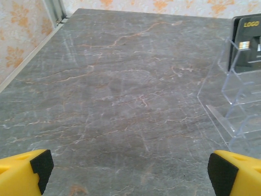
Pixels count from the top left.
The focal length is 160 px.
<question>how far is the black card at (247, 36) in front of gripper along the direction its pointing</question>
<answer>10.4 centimetres</answer>
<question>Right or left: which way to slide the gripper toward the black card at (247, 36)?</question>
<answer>Right</answer>
